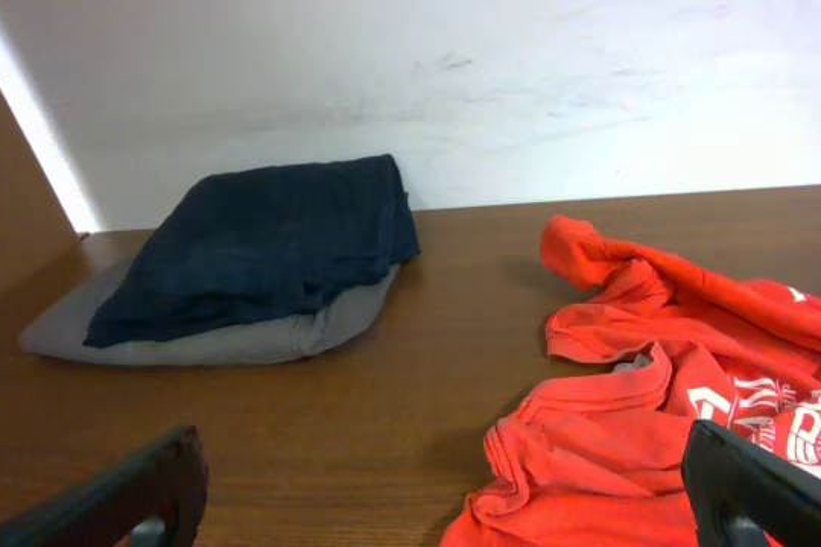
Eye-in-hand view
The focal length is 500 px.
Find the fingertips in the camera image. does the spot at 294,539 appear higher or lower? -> Lower
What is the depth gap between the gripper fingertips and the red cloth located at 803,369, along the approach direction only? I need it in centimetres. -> 19.6 cm
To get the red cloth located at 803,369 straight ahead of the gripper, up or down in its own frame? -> Down
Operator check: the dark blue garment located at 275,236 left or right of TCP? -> Left
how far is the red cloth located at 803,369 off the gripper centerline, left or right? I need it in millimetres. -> Right by 238 mm
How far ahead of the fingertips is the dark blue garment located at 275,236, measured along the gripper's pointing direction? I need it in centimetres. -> 36.5 cm
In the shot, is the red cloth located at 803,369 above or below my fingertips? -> Above
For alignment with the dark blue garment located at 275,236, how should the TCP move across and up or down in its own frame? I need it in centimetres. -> Left by 16.5 cm / down by 10.1 cm
